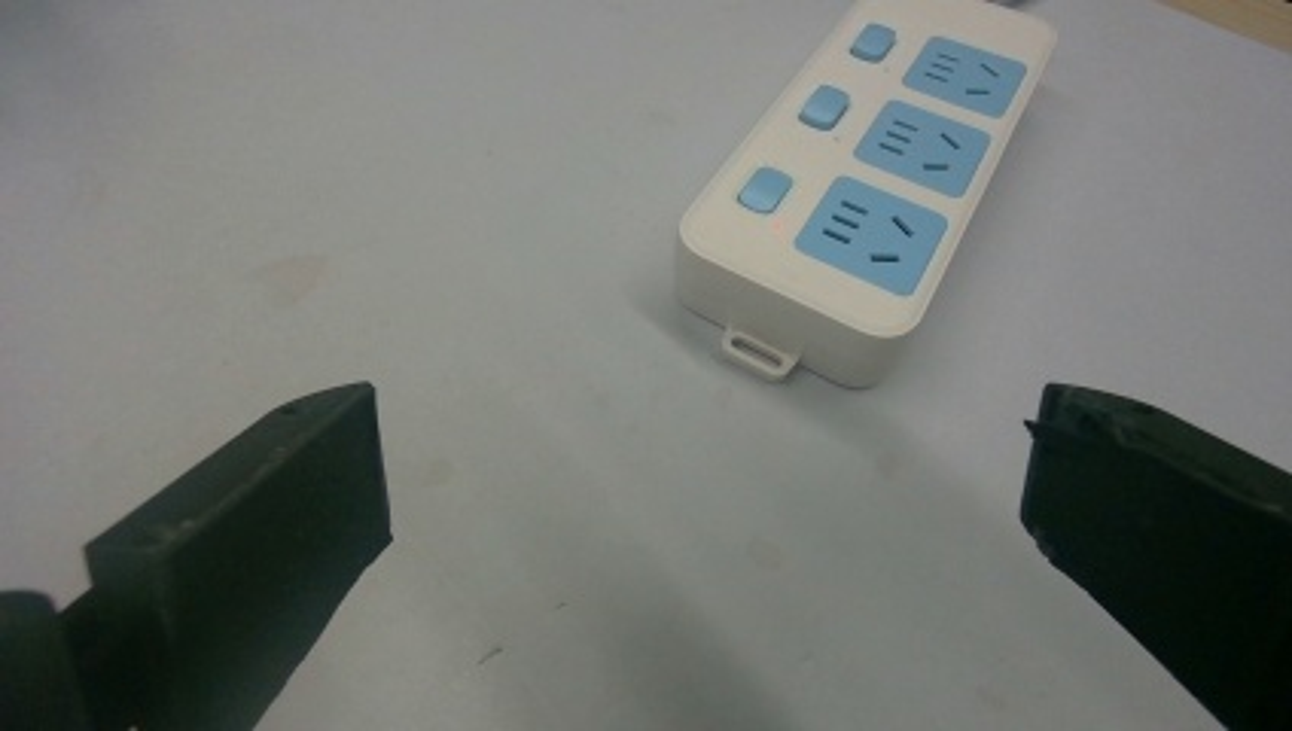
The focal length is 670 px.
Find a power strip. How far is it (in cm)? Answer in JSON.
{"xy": [851, 196], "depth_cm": 19.1}
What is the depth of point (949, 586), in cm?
16.2
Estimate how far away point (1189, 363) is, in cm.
19.6
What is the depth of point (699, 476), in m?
0.18
